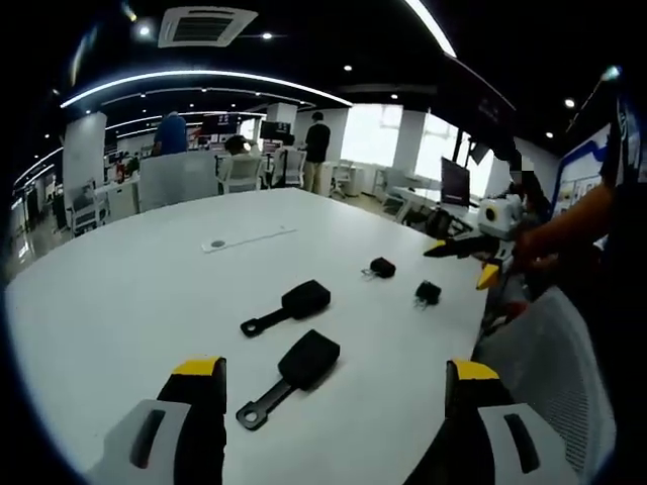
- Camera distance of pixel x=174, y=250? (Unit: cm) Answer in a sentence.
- The z-distance from the camera to pixel x=174, y=250 is 44.8 centimeters.
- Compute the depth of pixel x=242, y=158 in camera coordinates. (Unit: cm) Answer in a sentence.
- Measured from the camera, pixel x=242, y=158 is 210.4 centimeters away.
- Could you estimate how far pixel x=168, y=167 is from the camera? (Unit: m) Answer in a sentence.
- The range from the camera to pixel x=168, y=167 is 0.767 meters.
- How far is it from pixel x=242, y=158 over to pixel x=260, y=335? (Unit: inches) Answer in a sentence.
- A string stretched from pixel x=242, y=158 to pixel x=260, y=335 would measure 94.8 inches.
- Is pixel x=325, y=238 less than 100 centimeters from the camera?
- yes
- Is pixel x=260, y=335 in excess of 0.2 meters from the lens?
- yes
